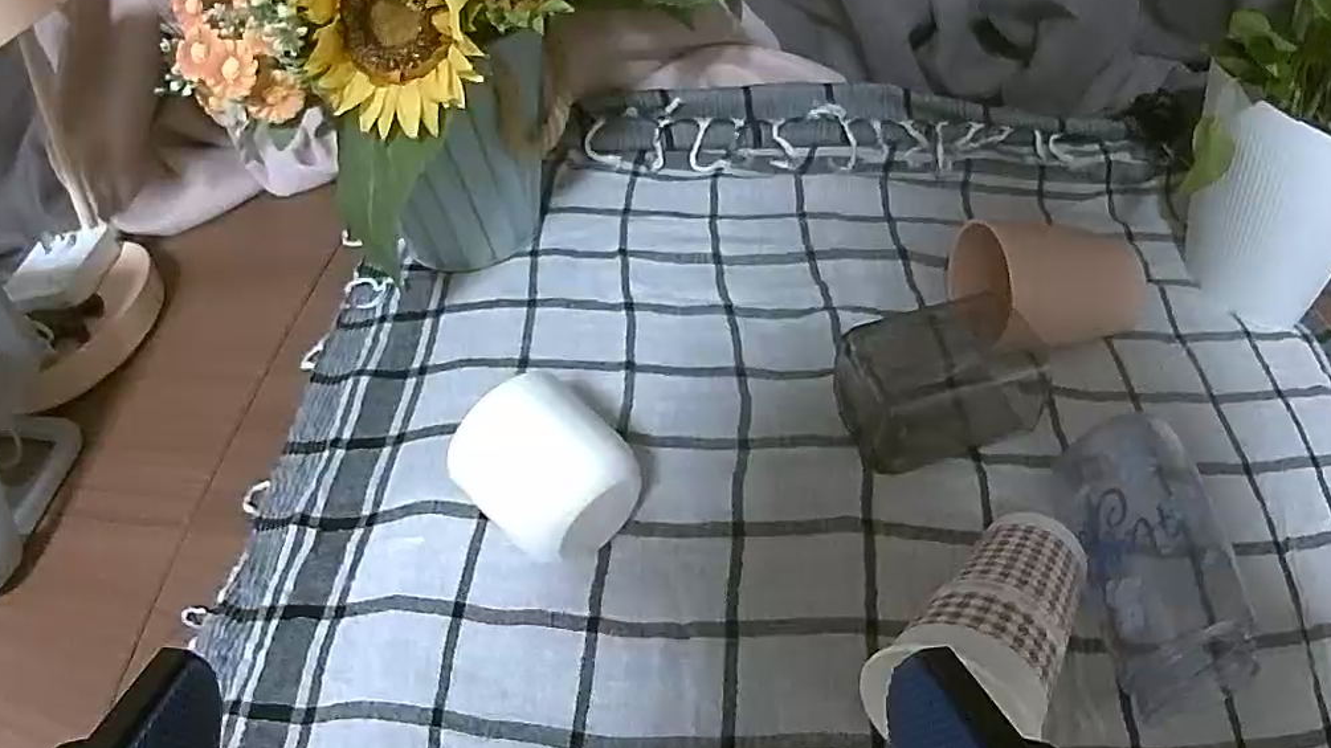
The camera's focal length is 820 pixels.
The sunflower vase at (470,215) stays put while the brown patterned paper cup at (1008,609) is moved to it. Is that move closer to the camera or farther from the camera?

farther

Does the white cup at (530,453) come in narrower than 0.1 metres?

yes

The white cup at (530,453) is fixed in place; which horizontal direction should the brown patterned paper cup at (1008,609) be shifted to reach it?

left

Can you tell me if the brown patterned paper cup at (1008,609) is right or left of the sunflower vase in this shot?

right

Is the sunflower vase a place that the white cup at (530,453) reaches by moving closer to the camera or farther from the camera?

farther

